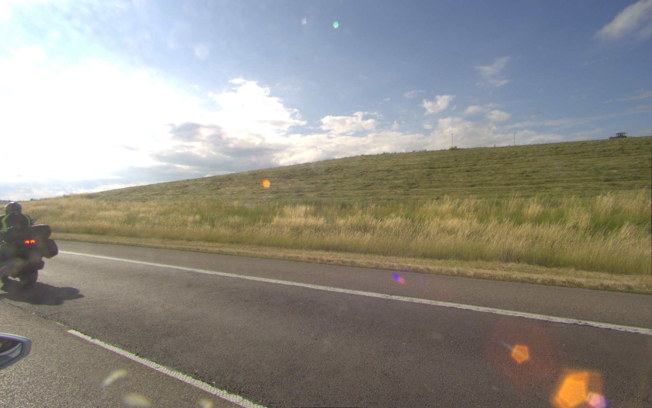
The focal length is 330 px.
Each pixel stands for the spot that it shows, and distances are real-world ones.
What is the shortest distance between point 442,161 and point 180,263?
53937 mm

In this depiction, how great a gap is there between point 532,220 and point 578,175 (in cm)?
1881

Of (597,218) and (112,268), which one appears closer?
(112,268)

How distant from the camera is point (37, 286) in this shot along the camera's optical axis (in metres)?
6.64

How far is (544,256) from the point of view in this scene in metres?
10.2

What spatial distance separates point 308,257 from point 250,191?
130ft

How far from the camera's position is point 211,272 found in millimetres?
8706

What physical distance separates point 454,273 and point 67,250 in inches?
347

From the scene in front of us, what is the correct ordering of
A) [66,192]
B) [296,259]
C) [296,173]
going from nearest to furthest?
1. [296,259]
2. [296,173]
3. [66,192]

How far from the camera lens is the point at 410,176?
43279mm

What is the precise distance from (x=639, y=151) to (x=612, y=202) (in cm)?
3296

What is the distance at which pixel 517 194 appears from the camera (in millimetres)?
26488

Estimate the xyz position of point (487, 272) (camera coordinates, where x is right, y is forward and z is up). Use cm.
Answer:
(415, 860, -154)

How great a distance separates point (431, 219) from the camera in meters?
17.0

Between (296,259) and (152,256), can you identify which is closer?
(296,259)

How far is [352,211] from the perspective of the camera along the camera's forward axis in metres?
22.4

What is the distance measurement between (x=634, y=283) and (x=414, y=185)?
2998 centimetres

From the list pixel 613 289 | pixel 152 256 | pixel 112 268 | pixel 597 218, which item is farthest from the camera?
pixel 597 218

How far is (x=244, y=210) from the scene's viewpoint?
1167 inches

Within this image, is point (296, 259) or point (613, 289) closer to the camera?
point (613, 289)

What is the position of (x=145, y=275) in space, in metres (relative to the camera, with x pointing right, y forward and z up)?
(-4.39, 8.09, -1.52)

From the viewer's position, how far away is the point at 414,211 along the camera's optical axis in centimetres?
2146

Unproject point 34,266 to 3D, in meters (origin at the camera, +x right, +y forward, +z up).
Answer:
(-6.01, 6.85, -1.11)
